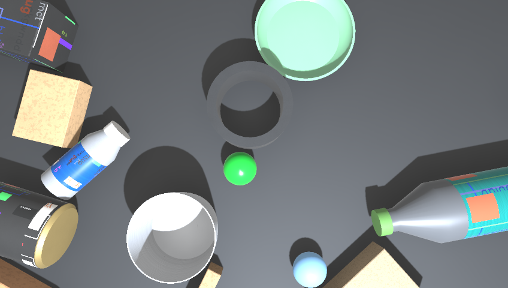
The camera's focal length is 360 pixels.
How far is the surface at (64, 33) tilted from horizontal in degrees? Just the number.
90
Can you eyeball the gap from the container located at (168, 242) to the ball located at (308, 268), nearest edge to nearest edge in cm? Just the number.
9.5
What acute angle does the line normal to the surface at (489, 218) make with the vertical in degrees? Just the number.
18
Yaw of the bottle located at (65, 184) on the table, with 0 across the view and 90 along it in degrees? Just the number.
42
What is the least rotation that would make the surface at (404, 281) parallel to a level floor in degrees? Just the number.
0
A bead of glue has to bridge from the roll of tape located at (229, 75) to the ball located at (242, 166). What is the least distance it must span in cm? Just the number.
0.5
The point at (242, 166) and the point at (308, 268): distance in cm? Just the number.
13.6
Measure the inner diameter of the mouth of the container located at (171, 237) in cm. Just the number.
9.0
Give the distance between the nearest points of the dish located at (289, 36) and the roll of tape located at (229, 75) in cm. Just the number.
0.5
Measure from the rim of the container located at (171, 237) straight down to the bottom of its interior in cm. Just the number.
7.1
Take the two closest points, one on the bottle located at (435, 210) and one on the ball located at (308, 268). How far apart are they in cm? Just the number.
6.8
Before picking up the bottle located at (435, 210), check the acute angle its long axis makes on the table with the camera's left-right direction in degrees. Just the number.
11
